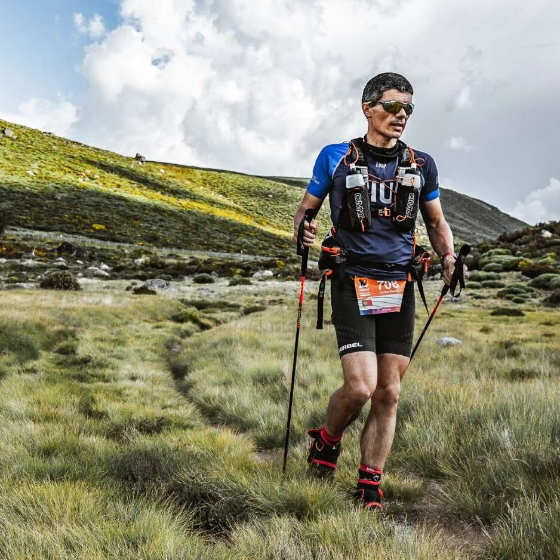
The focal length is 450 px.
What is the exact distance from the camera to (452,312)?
17.8 meters

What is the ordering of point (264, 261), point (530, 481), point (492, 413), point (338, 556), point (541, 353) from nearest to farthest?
point (338, 556)
point (530, 481)
point (492, 413)
point (541, 353)
point (264, 261)

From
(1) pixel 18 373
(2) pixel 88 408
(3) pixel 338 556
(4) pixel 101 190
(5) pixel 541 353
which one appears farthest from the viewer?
(4) pixel 101 190

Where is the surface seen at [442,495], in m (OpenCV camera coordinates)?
(1.25, 1.66, 3.47)

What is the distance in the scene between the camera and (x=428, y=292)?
23.1 m

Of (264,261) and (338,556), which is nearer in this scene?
(338,556)

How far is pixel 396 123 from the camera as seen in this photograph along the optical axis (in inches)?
134

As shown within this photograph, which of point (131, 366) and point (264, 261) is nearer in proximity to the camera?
point (131, 366)

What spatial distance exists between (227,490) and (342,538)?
1092 millimetres

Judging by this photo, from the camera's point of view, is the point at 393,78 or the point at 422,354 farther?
the point at 422,354

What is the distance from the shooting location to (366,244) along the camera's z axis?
342cm

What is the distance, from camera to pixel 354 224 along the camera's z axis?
338 cm

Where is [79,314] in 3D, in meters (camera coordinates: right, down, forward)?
(-5.30, 0.92, 12.07)

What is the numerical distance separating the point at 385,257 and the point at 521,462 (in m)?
1.92

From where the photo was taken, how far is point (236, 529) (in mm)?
2839

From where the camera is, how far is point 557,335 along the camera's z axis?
11778 mm

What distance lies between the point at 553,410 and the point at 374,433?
200 cm

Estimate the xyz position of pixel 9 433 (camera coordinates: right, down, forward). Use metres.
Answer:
(-2.57, 1.46, 4.34)

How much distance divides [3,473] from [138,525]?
1.61m

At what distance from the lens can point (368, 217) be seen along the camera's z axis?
3350 millimetres

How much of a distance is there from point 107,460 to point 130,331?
7.99 meters

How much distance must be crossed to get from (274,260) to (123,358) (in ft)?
116

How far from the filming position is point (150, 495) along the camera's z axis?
3201mm
